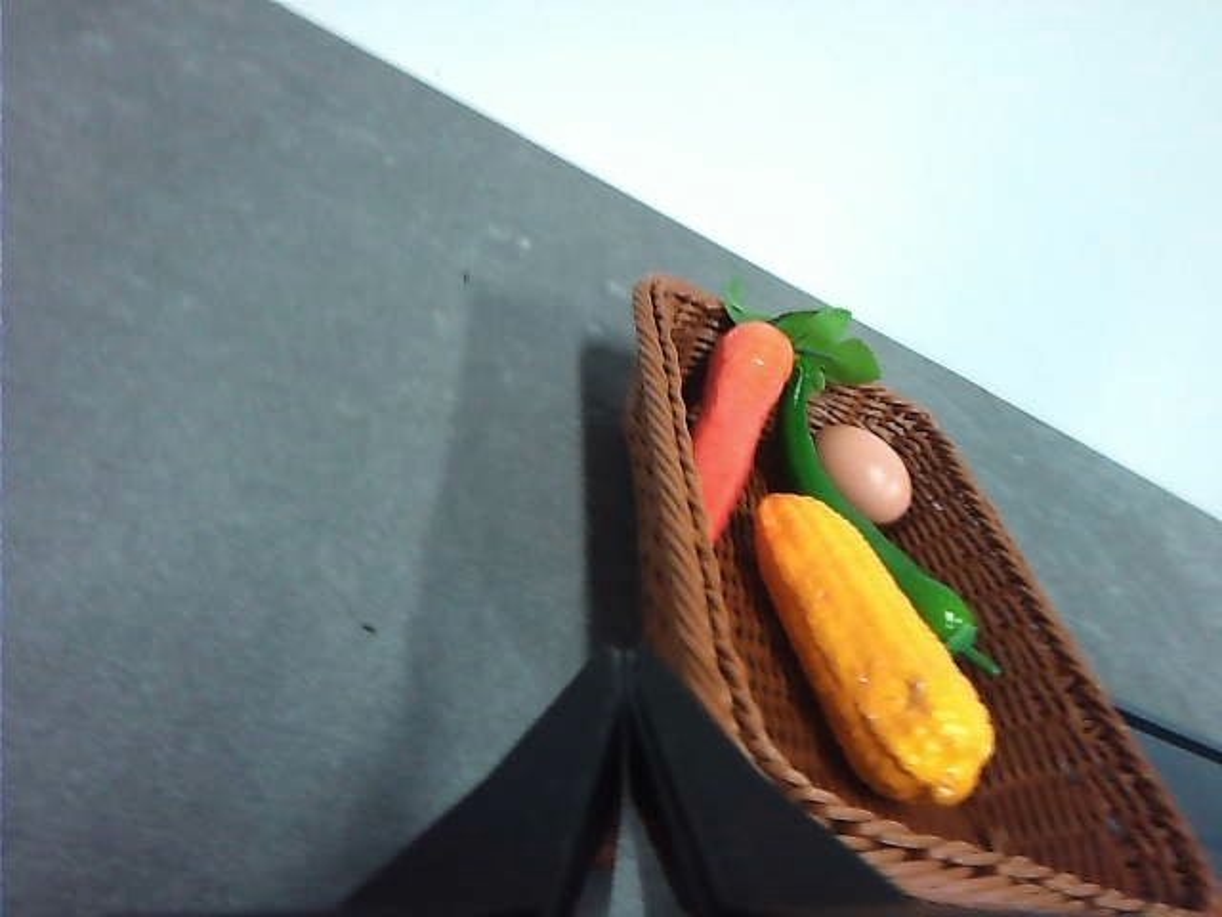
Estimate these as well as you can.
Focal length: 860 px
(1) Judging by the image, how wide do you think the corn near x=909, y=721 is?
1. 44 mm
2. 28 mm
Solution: 1
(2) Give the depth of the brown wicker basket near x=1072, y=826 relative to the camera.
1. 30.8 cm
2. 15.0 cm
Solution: 1
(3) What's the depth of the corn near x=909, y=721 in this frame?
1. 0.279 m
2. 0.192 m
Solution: 1
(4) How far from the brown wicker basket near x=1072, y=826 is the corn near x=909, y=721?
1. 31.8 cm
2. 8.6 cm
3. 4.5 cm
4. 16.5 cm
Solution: 2
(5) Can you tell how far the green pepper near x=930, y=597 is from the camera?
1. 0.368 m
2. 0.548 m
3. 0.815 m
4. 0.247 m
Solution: 1
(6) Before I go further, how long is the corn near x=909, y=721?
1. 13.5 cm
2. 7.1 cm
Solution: 1
